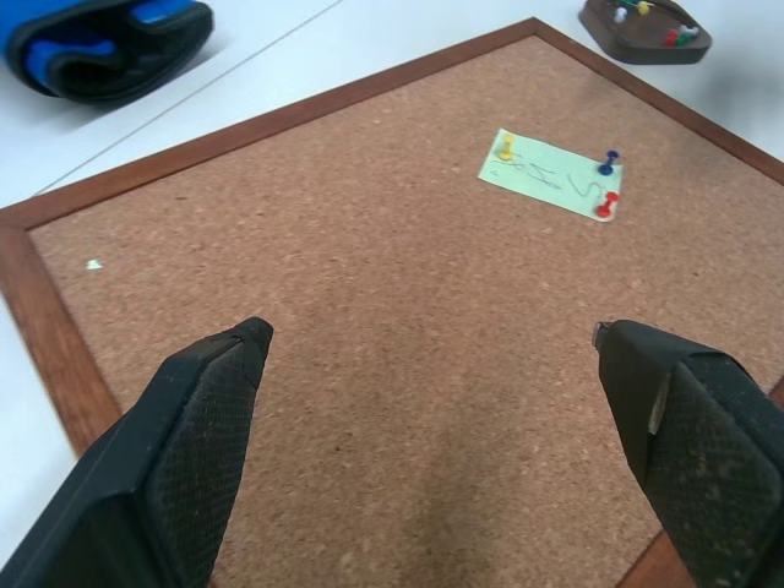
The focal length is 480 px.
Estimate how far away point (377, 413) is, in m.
0.183
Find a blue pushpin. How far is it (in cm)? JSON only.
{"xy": [605, 168], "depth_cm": 27.5}
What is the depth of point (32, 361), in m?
0.183
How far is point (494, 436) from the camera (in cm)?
18.2
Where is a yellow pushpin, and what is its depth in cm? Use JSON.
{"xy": [505, 153], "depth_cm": 28.0}
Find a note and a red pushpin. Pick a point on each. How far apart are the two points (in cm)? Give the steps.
Note: at (556, 177), depth ≈ 27.2 cm
Red pushpin: at (605, 208), depth ≈ 25.9 cm
Difference across the image ≈ 3.0 cm
Depth difference = 27.2 - 25.9 = 1.3 cm
Distance = √(difference across the image² + depth difference²) = √(3.0² + 1.3²) = 3.3 cm
